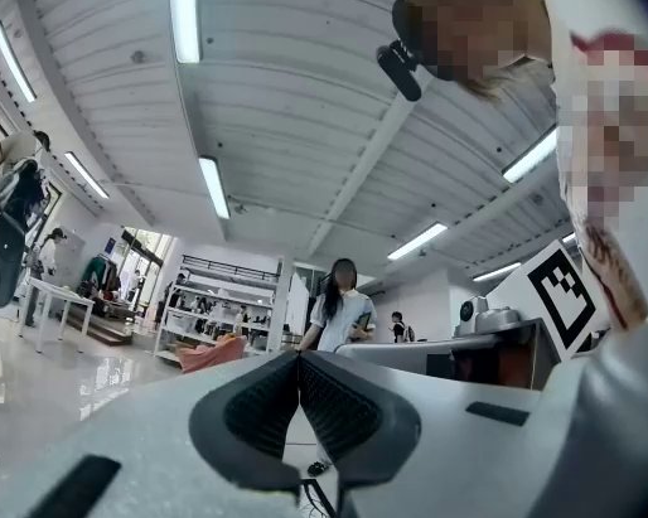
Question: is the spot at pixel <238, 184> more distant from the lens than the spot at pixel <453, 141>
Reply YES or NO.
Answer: YES

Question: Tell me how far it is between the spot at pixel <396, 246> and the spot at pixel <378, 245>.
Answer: Estimated: 38cm.

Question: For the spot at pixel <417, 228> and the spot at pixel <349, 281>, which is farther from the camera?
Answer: It's the spot at pixel <417, 228>.

